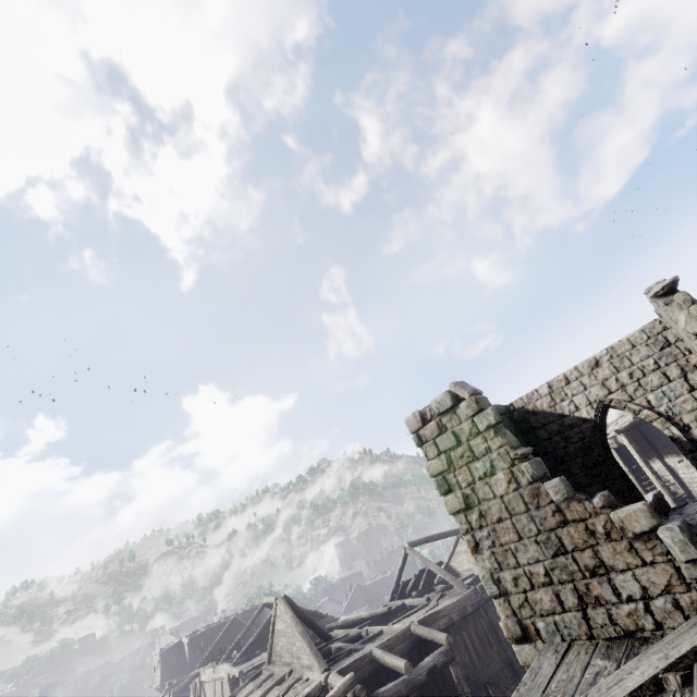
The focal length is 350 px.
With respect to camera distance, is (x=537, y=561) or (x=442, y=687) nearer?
(x=537, y=561)

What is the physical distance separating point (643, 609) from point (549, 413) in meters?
6.81

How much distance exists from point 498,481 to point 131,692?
10210 cm

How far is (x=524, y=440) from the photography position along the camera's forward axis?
38.7ft

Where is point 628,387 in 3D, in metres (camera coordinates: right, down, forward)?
(8.25, 1.14, 10.25)

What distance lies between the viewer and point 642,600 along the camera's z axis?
5.55 metres

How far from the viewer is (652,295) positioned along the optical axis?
7.11 metres

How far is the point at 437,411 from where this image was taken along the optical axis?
8406 mm

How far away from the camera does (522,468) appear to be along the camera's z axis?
6.99 m

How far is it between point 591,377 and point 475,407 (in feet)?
19.1

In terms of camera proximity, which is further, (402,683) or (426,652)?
(426,652)

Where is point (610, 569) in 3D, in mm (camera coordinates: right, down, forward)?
(4410, 3713, 5867)

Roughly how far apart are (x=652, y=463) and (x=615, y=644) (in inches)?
871

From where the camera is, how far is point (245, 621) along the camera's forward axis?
37406mm

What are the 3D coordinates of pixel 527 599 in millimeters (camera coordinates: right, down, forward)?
(3462, 4851, 6734)

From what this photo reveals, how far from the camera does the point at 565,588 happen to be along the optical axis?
630 cm

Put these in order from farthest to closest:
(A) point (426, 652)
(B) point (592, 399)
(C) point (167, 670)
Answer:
(C) point (167, 670) > (A) point (426, 652) > (B) point (592, 399)

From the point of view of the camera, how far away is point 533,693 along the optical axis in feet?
17.2

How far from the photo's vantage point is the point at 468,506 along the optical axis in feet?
25.3

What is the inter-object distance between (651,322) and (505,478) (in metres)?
7.03

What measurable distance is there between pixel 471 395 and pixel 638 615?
14.3 ft

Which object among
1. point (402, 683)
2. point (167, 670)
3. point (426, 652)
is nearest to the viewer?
point (402, 683)

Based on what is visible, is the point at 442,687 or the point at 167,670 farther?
the point at 167,670
